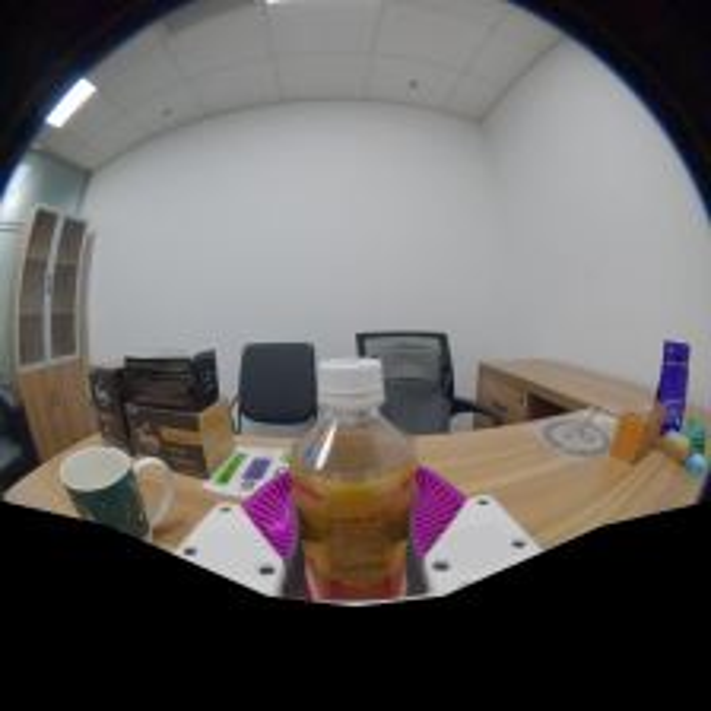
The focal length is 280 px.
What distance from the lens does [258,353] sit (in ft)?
4.200

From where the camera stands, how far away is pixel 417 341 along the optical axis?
126.6cm

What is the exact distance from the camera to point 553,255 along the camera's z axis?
3.671 ft

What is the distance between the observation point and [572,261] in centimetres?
98.1

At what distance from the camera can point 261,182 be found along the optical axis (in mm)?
1353

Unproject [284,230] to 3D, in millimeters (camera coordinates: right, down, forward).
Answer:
(-409, -692, 1406)

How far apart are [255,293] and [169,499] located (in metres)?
1.383

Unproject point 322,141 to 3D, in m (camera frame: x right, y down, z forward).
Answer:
(-0.222, -1.343, 1.353)

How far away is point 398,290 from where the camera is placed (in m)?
1.504

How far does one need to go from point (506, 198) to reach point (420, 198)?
0.621 m

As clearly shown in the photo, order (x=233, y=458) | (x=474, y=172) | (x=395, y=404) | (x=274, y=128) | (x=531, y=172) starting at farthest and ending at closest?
(x=474, y=172) > (x=274, y=128) > (x=531, y=172) > (x=395, y=404) > (x=233, y=458)

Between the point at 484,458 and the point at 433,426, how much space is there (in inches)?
24.05

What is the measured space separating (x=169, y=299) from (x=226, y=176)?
2.793 feet

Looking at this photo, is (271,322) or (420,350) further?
(271,322)

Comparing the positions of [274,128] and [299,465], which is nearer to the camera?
[299,465]

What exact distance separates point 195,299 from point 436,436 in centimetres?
150.9

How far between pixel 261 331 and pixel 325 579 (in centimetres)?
147.3

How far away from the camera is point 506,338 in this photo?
5.240 feet

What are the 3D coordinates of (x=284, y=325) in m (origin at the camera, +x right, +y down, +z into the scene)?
(-0.398, -0.156, 1.471)

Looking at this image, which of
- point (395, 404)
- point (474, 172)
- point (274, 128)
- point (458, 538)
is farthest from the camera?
point (474, 172)

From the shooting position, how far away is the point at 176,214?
131.5 centimetres

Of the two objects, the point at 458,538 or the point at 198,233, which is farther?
the point at 198,233

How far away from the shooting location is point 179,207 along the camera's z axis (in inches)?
51.64
